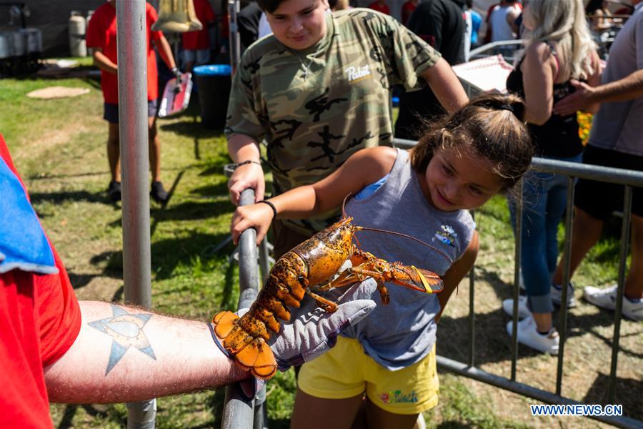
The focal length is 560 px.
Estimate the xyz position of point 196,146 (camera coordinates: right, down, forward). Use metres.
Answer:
(-1.95, -1.05, 8.64)

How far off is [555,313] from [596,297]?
16.2 inches

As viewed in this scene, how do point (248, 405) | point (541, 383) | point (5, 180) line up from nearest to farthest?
point (5, 180) → point (248, 405) → point (541, 383)

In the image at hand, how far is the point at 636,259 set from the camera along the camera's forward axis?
4082mm

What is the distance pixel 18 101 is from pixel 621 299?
38.6ft

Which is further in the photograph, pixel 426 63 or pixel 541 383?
pixel 541 383

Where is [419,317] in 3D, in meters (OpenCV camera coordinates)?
(0.38, 0.40, 2.16)

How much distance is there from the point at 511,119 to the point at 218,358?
1418 mm

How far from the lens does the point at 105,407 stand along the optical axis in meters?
3.36

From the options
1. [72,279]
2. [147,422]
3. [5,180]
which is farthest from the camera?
[72,279]

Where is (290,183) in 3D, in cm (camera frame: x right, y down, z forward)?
(-16, -16, 278)

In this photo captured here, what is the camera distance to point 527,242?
3.88m

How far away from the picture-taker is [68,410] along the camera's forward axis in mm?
3332

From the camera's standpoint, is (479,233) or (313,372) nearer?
(313,372)

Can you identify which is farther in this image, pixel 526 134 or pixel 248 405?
pixel 526 134

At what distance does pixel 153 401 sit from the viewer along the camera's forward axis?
6.41 ft

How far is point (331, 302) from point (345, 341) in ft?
2.26

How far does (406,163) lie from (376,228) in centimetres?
31

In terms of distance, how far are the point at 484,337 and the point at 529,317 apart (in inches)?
14.6

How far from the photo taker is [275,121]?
2617 millimetres

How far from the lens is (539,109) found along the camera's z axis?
3.51 meters

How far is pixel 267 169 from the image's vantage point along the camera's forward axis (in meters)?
7.68

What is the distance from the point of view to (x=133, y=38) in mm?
1599
